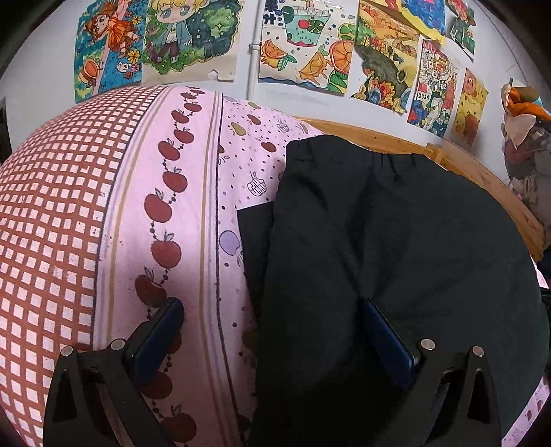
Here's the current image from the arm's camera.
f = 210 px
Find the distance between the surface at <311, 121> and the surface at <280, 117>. About 27 cm
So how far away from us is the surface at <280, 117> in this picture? About 27 cm
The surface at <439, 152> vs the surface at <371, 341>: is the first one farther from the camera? Yes
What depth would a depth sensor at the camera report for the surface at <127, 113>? About 13 cm
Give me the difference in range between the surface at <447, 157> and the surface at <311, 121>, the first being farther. About 8 cm
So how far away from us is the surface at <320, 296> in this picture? About 11 cm
